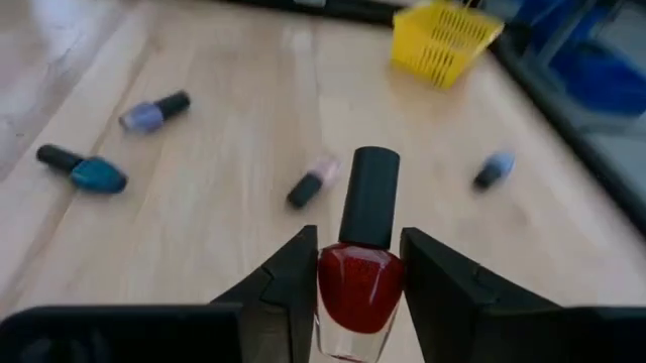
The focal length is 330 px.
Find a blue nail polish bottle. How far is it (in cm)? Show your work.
Location: (97, 176)
Endpoints: (38, 159), (126, 182)
Size in pixels = sqrt((126 - 38)^2 + (182 - 159)^2) = 91 px
Physical size: about 6.7 cm
Depth = focal length * physical size / size in pixels = 330 * 6.7 / 91 = 24.3 cm
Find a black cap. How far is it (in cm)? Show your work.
Location: (368, 210)
Endpoints: (347, 192), (395, 200)
Size in pixels = sqrt((395 - 347)^2 + (200 - 192)^2) = 49 px
Physical size: about 1.5 cm
Depth = focal length * physical size / size in pixels = 330 * 1.5 / 49 = 10.1 cm
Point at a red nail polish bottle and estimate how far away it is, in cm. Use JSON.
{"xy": [359, 268], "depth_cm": 8.8}
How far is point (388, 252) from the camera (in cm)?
9.4
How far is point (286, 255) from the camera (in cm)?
8.0
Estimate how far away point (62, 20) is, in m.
0.370
